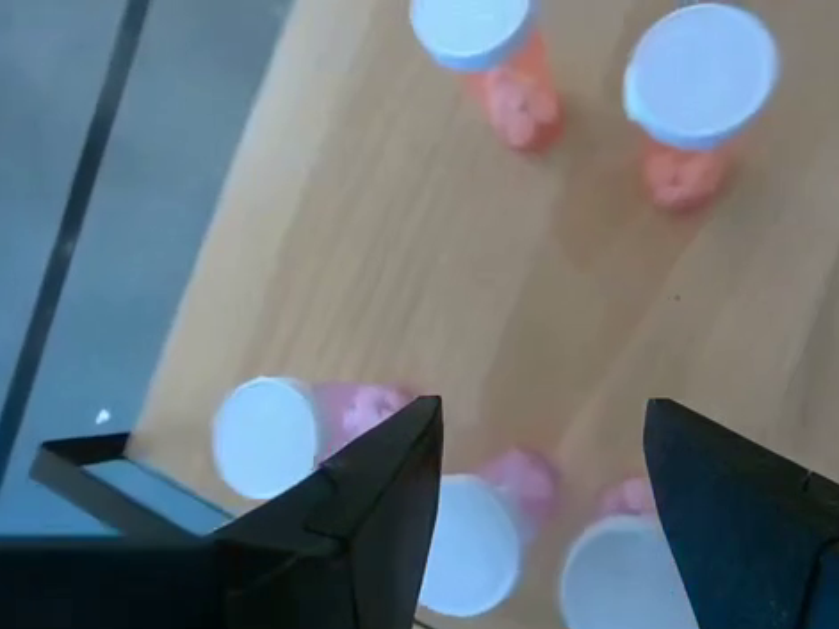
If the image were mirrored left-to-right, which side would the white cap @ (x=702, y=70) be on relative to the pink bottle @ (x=481, y=38), left or right?
[1] right [2] left
[2] left
Scanning the photo from its left edge to its right, does the centre come before or after the white cap @ (x=702, y=70)?
[1] after [2] before
[2] before
